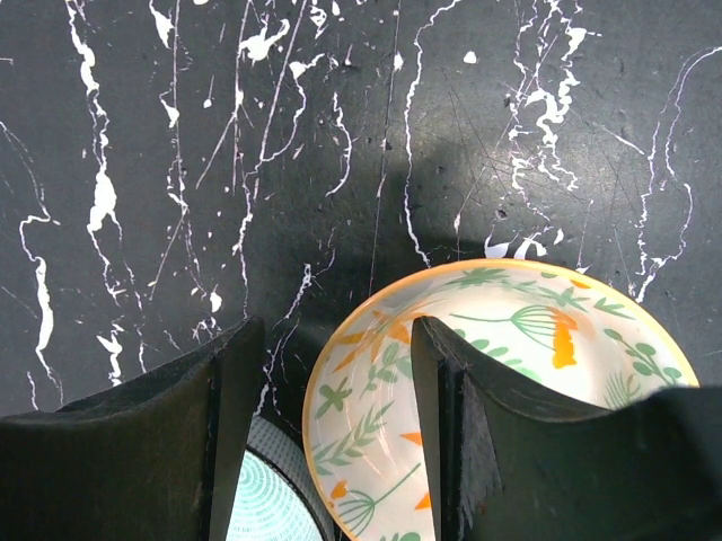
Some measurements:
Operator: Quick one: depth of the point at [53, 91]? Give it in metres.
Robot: about 0.192 metres
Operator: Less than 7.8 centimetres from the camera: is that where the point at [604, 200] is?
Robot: no
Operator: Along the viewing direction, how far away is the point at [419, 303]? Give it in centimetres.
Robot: about 15.4 centimetres
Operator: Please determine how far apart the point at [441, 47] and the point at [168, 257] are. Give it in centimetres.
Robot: about 14.5 centimetres
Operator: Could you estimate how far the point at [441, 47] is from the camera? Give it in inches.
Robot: about 6.4 inches
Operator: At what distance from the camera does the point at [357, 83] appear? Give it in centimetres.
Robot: about 17.1 centimetres
